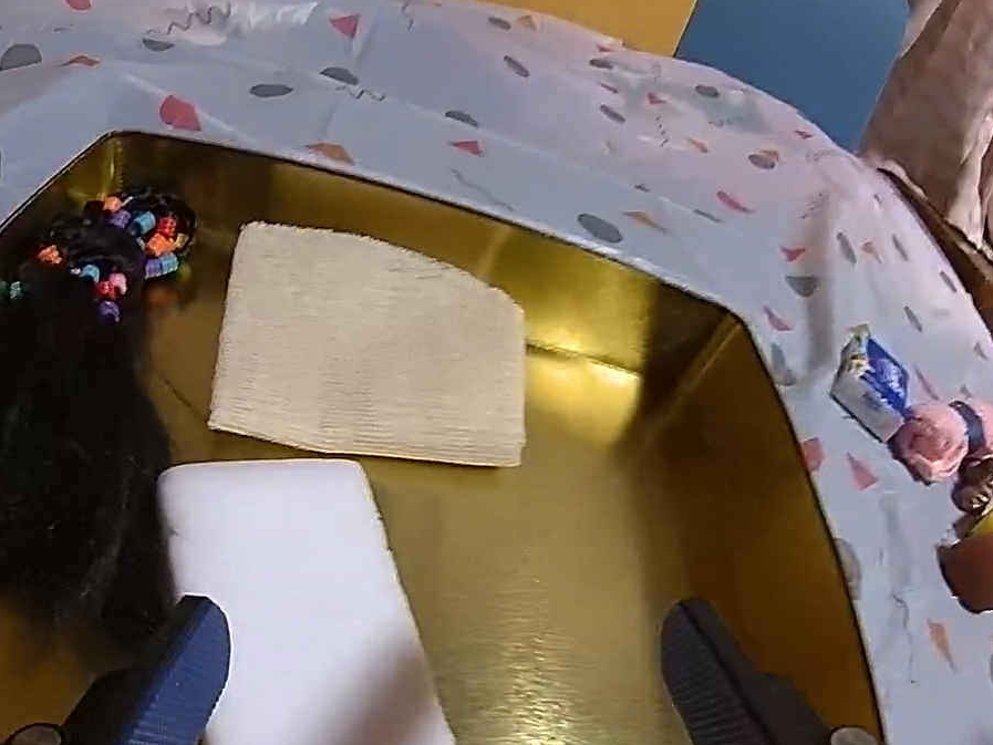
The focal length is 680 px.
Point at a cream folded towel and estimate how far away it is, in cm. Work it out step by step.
Location: (372, 353)
Opposite edges: (222, 327), (524, 370)
Span in pixels = √((524 - 222)² + (370 - 327)²) = 305 px
Actual span ≈ 10.3 cm
Depth = focal length · actual span / span in pixels = 680 · 10.3 / 305 = 23.0 cm
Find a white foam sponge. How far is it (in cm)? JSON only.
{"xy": [317, 641], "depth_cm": 15.2}
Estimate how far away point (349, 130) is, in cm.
37.7
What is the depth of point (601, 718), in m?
0.19
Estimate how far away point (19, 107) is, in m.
0.27
